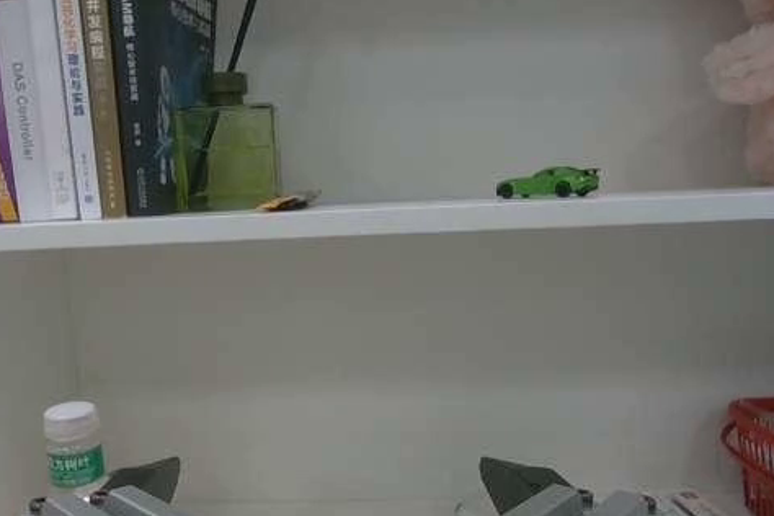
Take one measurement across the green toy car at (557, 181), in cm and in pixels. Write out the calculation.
Actual span ≈ 8.1 cm
Endpoints: (496, 185), (599, 179)
Span in pixels = √((599 - 496)² + (185 - 179)²) = 103 px
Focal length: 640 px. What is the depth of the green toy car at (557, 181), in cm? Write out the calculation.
Depth = focal length · actual span / span in pixels = 640 · 8.1 / 103 = 50.3 cm
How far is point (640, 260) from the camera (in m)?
0.69
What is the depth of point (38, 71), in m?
0.49
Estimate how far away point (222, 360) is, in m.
0.73
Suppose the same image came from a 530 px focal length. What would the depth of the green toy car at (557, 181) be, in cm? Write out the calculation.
Depth = focal length · actual span / span in pixels = 530 · 8.1 / 103 = 41.7 cm
